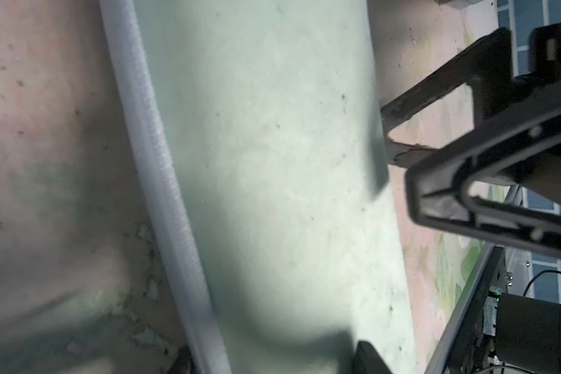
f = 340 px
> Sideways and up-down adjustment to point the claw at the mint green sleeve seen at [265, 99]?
Left: 0.003 meters, up: 0.062 meters
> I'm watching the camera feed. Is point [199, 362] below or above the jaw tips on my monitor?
Below
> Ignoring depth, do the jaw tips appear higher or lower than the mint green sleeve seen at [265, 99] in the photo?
Lower
